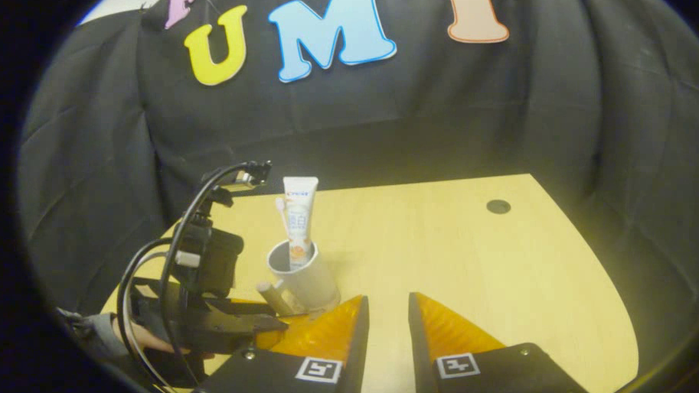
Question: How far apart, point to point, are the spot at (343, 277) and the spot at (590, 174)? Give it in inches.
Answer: 27.6 inches

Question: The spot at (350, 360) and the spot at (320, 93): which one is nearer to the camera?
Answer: the spot at (350, 360)

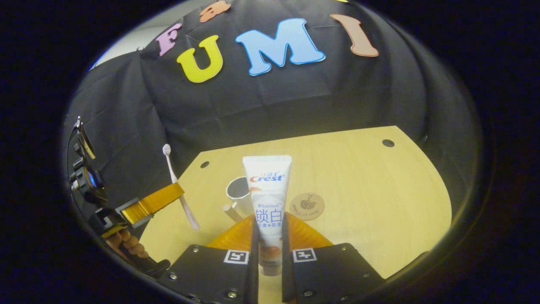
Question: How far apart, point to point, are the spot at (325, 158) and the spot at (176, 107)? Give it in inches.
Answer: 36.2 inches

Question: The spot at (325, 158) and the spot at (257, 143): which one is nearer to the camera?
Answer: the spot at (325, 158)

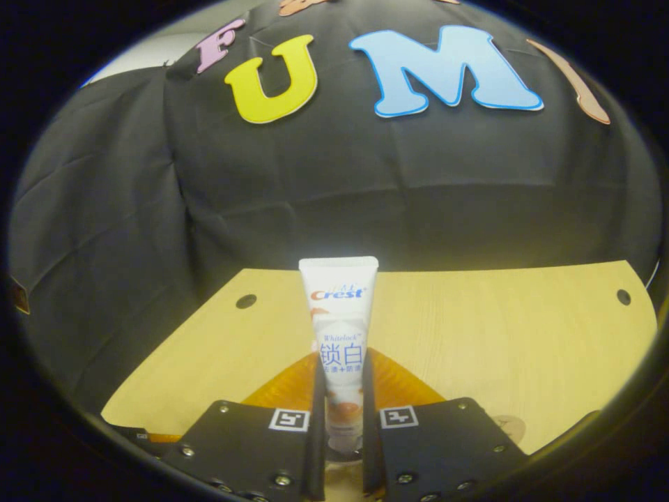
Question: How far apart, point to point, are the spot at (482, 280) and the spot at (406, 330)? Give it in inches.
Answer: 7.8 inches

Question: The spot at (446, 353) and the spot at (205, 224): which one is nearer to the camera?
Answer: the spot at (446, 353)

